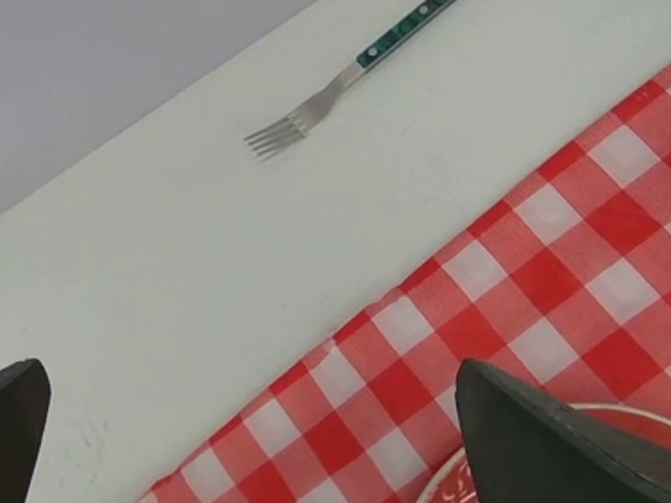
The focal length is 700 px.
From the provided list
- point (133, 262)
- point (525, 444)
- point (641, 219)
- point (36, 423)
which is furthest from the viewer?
point (133, 262)

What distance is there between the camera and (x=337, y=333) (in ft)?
1.551

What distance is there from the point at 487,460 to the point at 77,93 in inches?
19.06

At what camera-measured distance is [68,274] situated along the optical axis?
56.4cm

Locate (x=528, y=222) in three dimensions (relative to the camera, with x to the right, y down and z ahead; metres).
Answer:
(0.121, -0.017, 0.463)

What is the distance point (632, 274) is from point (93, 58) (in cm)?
39.3

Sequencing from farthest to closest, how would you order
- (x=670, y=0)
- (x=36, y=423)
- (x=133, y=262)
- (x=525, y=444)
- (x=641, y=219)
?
(x=133, y=262) > (x=670, y=0) > (x=641, y=219) > (x=36, y=423) > (x=525, y=444)

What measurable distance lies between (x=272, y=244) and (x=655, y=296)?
0.823ft

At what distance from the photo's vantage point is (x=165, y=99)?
581mm

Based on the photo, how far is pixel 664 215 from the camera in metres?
0.446

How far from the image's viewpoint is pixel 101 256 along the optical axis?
0.559 metres

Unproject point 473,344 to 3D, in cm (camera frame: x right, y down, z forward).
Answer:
(8.5, 5.9, 44.9)

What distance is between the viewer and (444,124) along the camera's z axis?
0.507 m

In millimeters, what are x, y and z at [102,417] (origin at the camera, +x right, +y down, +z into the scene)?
(-179, 128, 518)

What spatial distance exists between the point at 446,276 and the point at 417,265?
0.027 m

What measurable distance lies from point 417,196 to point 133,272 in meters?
0.229

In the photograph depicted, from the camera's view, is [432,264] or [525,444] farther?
[432,264]

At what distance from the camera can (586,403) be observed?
411 millimetres

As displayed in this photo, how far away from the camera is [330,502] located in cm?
44.9

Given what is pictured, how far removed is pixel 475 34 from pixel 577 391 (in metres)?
0.257

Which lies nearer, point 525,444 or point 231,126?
point 525,444

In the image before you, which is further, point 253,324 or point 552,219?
point 253,324

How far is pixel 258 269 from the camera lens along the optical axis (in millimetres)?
515
